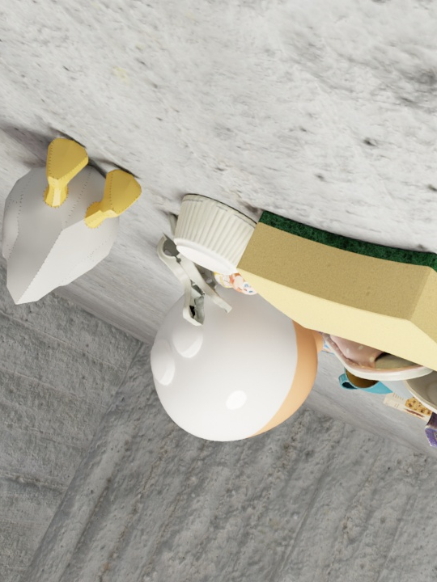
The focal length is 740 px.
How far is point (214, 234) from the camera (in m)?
0.901
